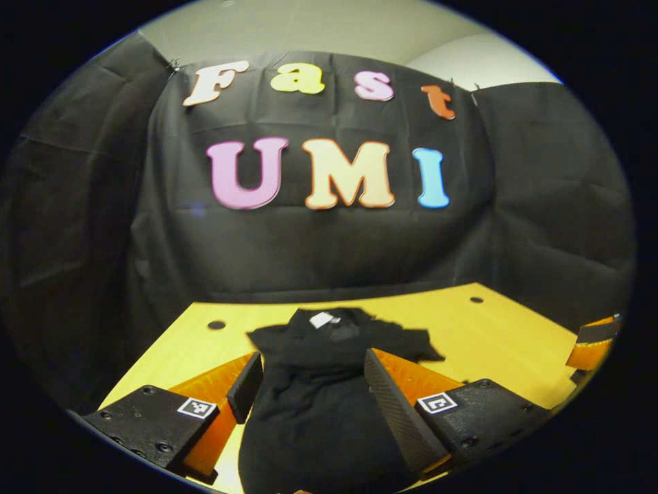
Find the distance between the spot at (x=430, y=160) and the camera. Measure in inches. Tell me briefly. Close to 30.2 in.
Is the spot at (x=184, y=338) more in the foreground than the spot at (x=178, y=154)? Yes
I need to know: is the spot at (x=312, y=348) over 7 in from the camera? Yes
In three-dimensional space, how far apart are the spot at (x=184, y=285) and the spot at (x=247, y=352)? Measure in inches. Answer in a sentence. That's roughly 20.8 in.
